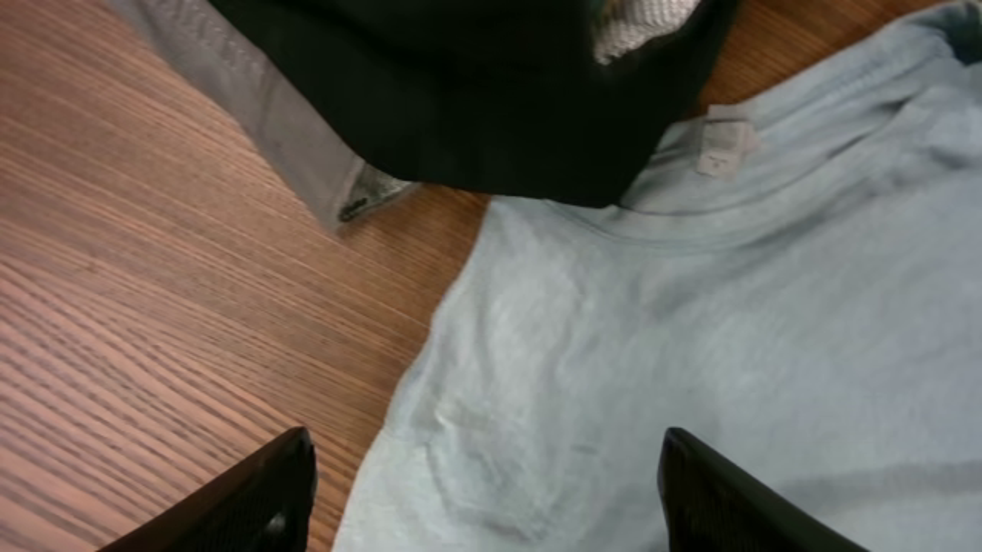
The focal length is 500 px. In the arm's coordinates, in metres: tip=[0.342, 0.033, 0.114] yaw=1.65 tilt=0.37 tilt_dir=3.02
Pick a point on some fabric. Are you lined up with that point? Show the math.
Fabric: pixel (342, 189)
Where the gripper would land: (467, 327)
Offset right in the picture ≈ -0.042 m
Offset up in the picture ≈ 0.055 m
Picture right, in the arm's axes = (cos(yaw), sin(yaw)) = (cos(1.65), sin(1.65)) = (-0.079, 0.997)
Picture up, in the arm's axes = (-sin(yaw), cos(yaw)) = (-0.997, -0.079)
Move = offset right * picture right + offset up * picture up = -0.042 * (-0.079, 0.997) + 0.055 * (-0.997, -0.079) = (-0.052, -0.046) m
New position = tip + move = (0.342, 0.033) + (-0.052, -0.046) = (0.290, -0.013) m
Length of the move = sqrt((-0.052)^2 + (-0.046)^2) = 0.069 m
Lined up (within 0.02 m)? 0.069 >= 0.02, so no
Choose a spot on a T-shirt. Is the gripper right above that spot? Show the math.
T-shirt: pixel (744, 308)
Where the gripper would land: (467, 327)
Offset right in the picture ≈ 0.129 m
Offset up in the picture ≈ 0.008 m
Picture right, in the arm's axes = (cos(yaw), sin(yaw)) = (cos(1.65), sin(1.65)) = (-0.079, 0.997)
Picture up, in the arm's axes = (-sin(yaw), cos(yaw)) = (-0.997, -0.079)
Move = offset right * picture right + offset up * picture up = 0.129 * (-0.079, 0.997) + 0.008 * (-0.997, -0.079) = (-0.018, 0.128) m
New position = tip + move = (0.342, 0.033) + (-0.018, 0.128) = (0.324, 0.161) m
Length of the move = sqrt((-0.018)^2 + 0.128^2) = 0.129 m
Lined up (within 0.02 m)? 0.129 >= 0.02, so no
